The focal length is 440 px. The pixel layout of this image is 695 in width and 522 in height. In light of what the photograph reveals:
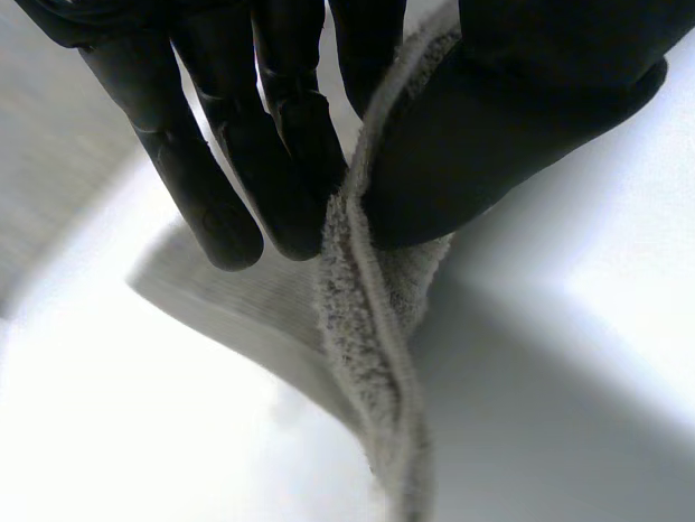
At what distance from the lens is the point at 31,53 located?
0.55 meters

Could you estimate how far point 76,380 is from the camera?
0.40 meters

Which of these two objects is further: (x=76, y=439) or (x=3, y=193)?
(x=3, y=193)

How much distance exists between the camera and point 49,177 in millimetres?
603

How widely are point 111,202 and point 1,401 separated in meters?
0.29

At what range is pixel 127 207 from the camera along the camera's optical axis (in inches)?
22.56

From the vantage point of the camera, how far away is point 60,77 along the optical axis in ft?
1.88

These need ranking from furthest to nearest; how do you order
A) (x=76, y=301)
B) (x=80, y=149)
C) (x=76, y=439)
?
(x=80, y=149) > (x=76, y=301) > (x=76, y=439)

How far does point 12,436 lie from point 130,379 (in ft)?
0.53

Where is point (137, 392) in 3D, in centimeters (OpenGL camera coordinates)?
(-16.5, -10.4, -34.3)

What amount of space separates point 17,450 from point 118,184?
39.0 cm

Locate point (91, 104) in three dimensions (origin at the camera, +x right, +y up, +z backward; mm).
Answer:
(-350, 214, -599)

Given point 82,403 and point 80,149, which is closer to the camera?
point 82,403

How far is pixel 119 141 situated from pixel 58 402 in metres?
0.39

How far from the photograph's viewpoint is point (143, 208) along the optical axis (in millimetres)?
524

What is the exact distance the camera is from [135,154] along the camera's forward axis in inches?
25.56

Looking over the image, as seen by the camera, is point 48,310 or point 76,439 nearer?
point 76,439

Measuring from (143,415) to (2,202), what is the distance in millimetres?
444

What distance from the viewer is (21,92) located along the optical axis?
0.56m

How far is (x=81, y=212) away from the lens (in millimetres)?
639

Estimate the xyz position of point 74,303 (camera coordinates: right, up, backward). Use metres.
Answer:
(-0.312, -0.048, -0.500)

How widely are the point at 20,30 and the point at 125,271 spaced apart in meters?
0.35

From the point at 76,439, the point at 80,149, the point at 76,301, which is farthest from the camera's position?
the point at 80,149
